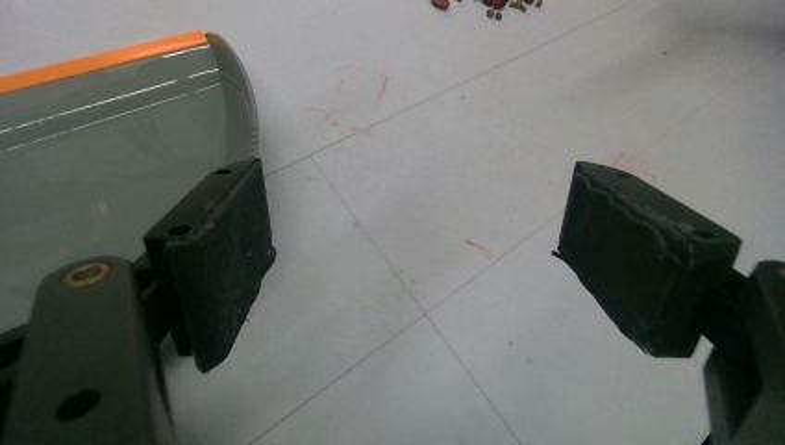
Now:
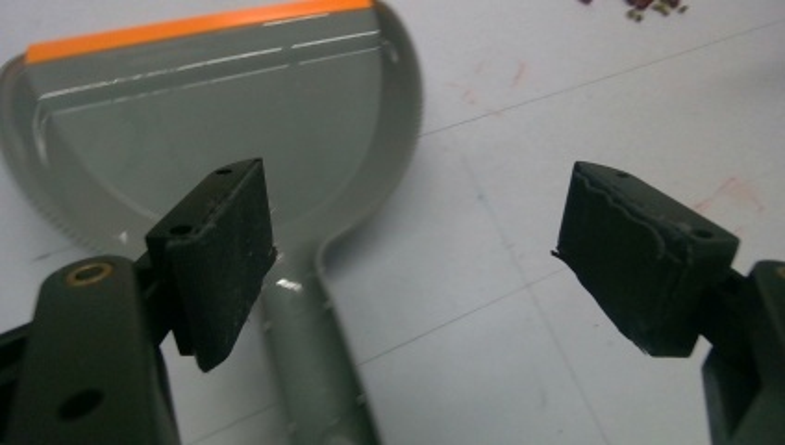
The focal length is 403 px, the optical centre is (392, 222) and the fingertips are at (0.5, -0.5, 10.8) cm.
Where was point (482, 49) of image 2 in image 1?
[339, 68]
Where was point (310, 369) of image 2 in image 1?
out of view
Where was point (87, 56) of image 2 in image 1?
out of view
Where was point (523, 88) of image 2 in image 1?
[389, 100]
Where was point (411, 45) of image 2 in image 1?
[246, 79]
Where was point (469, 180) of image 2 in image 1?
[341, 208]
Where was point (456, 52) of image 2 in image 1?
[310, 76]
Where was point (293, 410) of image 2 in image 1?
out of view
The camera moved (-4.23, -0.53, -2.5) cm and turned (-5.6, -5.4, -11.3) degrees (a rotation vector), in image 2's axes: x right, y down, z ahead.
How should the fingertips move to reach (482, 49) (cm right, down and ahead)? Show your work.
Match in image 1: (339, 68)
Lens distortion: small
With the camera's turn undone = (339, 68) rotated by (5.6, 5.4, 11.3) degrees = (412, 18)
Shift in x = 412 - 482 = -70 px
Pixels from centre = 412 - 392 = 20 px
Depth = (focal length * move right - pixels from centre * move ahead) / shift = (403 * (-4.23) - 20 * (-2.5)) / (-70) = (-1704.69 - (-50)) / (-70) = -1654.69 / (-70) = 23.6 cm
Right of the camera = (x - centre x) * depth / focal length = (482 - 392) * 23.6 / 403 = 5.3 cm
Down from the camera = (y - centre y) * depth / focal length = (49 - 222) * 23.6 / 403 = -10.1 cm
From the fingertips = (right, down, depth) - fingertips = (5.3, -10.1, 23.6) - (0.5, -0.5, 10.8) = (4.8, -9.6, 12.8) cm
Between the fingers? no
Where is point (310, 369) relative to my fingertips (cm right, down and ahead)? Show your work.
Match in image 1: out of view, so can't triangulate
Depth by eye ≈ 14.0 cm
Right of the camera = (x - centre x) * depth / focal length = (310 - 392) * 14.0 / 403 = -2.8 cm
Down from the camera = (y - centre y) * depth / focal length = (369 - 222) * 14.0 / 403 = 5.1 cm
From the fingertips = (right, down, depth) - fingertips = (-2.8, 5.1, 14.0) - (0.5, -0.5, 10.8) = (-3.3, 5.6, 3.2) cm
Between the fingers? no
